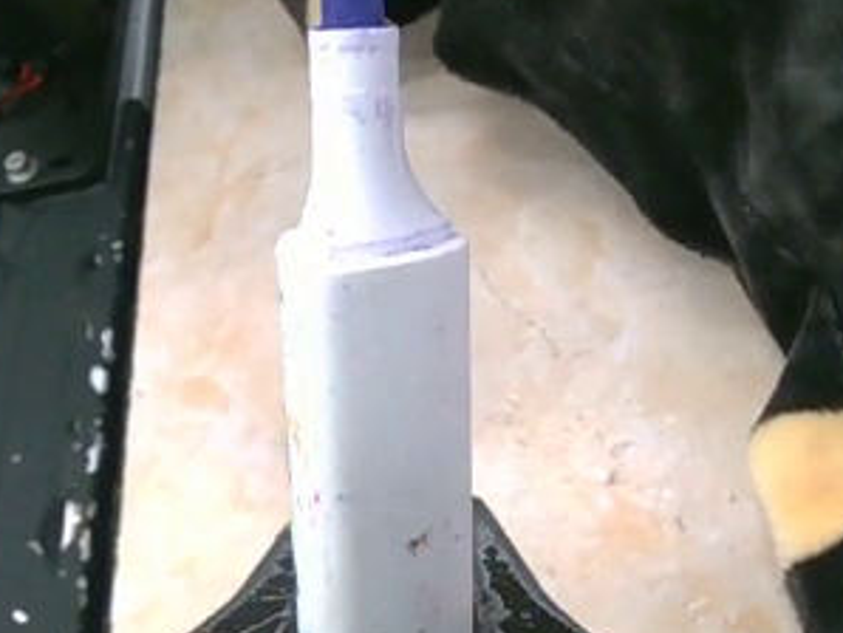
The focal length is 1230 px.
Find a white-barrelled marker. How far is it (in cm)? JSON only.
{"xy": [369, 255], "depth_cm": 7.5}
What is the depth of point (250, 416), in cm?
44.2
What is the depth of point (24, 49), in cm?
54.6
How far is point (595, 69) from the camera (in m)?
0.386
